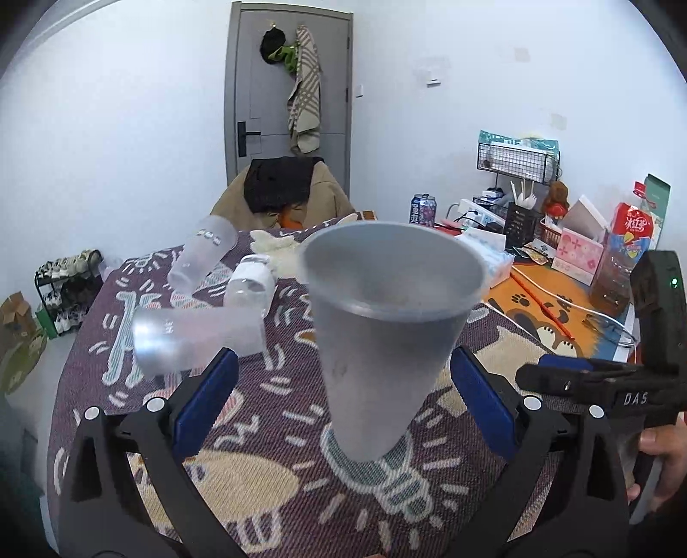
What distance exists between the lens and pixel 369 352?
97mm

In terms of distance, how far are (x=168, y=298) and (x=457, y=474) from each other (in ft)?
1.61

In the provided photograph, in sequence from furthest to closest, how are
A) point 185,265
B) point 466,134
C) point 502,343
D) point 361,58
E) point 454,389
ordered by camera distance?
point 361,58 > point 466,134 > point 185,265 > point 502,343 > point 454,389

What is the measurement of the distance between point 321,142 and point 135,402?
1879mm

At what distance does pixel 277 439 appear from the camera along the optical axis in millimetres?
203

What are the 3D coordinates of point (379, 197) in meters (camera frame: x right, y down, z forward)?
(0.237, -0.505, 1.655)

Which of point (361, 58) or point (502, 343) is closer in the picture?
point (502, 343)

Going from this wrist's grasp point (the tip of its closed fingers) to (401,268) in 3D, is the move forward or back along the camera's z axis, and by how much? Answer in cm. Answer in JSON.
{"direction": "forward", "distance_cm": 2.0}

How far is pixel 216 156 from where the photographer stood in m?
1.45

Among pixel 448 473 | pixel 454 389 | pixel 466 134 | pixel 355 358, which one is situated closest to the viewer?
pixel 355 358

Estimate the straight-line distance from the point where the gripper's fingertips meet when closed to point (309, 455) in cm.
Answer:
14.3

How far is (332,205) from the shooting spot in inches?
37.64

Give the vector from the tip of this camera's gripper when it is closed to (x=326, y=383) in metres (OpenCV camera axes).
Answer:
(-0.009, 0.024, 0.005)

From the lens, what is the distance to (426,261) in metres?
0.14

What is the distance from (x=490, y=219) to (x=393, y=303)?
0.73 metres

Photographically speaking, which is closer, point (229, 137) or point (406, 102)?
point (406, 102)

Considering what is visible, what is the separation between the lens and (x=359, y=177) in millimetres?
1830

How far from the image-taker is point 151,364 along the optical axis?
0.21 metres

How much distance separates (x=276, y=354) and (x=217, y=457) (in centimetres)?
14.9

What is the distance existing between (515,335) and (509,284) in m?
0.20

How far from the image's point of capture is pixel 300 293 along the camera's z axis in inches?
16.69

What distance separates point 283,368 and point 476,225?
713mm

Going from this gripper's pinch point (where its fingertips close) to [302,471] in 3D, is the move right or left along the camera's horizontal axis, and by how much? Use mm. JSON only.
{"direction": "left", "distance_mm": 35}

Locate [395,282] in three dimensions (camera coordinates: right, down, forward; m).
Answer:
(0.031, 0.004, 0.154)

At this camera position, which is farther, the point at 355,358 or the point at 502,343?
the point at 502,343

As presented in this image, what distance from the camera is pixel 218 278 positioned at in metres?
0.46

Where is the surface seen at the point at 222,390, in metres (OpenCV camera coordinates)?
(-0.048, 0.046, 0.091)
